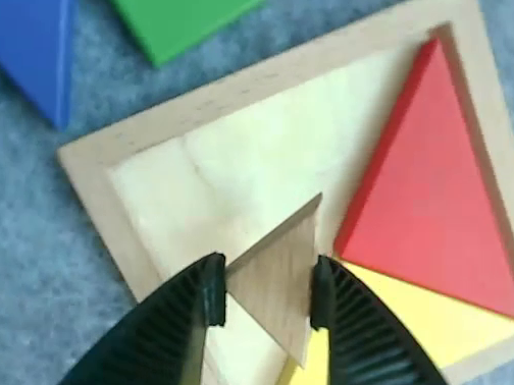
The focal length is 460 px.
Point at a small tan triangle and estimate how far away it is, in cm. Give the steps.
Pixel: (269, 277)
Edges: (227, 271), (309, 279)
Span in pixels = sqrt((309 - 227)^2 + (279 - 271)^2) = 82 px
Real span ≈ 2.0 cm
Distance = focal length * real span / span in pixels = 460 * 2.0 / 82 = 11.2 cm
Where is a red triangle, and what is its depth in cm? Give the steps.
Pixel: (419, 224)
Edges: (343, 222), (481, 178)
Span in pixels = sqrt((481 - 343)^2 + (222 - 178)^2) = 145 px
Real span ≈ 4.3 cm
Distance = focal length * real span / span in pixels = 460 * 4.3 / 145 = 13.6 cm
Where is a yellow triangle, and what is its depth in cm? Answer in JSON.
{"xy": [453, 330], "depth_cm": 14.4}
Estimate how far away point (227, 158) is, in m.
0.131
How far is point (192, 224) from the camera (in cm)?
13.3
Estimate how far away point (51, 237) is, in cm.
13.0
